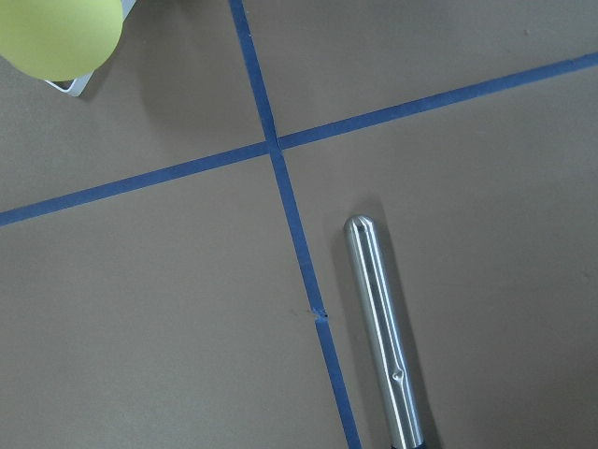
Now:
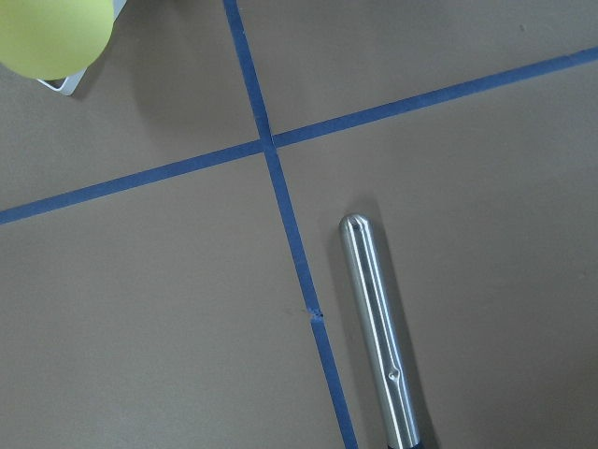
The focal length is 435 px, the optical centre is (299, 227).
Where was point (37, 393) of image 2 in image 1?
[43, 392]
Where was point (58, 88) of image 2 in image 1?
[66, 89]
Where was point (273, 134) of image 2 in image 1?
[278, 136]
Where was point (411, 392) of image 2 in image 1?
[415, 393]
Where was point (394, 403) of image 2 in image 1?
[398, 403]
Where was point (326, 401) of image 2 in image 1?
[330, 401]
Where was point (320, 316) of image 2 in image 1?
[325, 317]
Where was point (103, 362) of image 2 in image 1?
[108, 361]
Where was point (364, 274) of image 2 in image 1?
[369, 275]
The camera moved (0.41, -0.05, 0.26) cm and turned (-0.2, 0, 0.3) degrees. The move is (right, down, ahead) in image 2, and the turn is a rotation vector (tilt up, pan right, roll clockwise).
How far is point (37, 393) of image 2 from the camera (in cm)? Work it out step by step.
Same point in image 1: (43, 392)
Lens distortion: small
Corrected for the turn = (43, 392) rotated by (0.2, 0, -0.3) degrees = (44, 392)
Shift in x = 44 − 37 = 7 px, too small to triangulate
Depth ≈ 34.0 cm
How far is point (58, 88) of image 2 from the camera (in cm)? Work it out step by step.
Same point in image 1: (66, 89)
Lens distortion: small
Corrected for the turn = (66, 89) rotated by (0.2, 0, -0.3) degrees = (65, 89)
Shift in x = 65 − 58 = 7 px, too small to triangulate
Depth ≈ 31.9 cm
